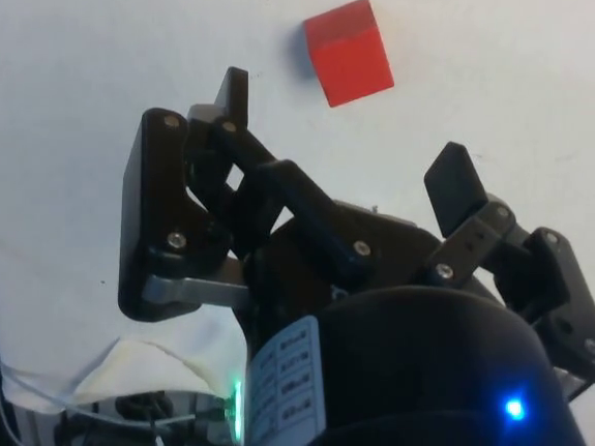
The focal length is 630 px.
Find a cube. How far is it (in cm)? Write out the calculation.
Pixel: (347, 51)
Endpoints: (332, 9), (363, 96)
Span in pixels = √((363 - 332)² + (96 - 9)²) = 92 px
Physical span ≈ 6.8 cm
Distance from the camera = focal length × physical span / span in pixels = 630 × 6.8 / 92 = 46.6 cm
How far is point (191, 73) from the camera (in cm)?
49.7
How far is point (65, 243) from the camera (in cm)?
61.3
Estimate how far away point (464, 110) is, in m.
0.52
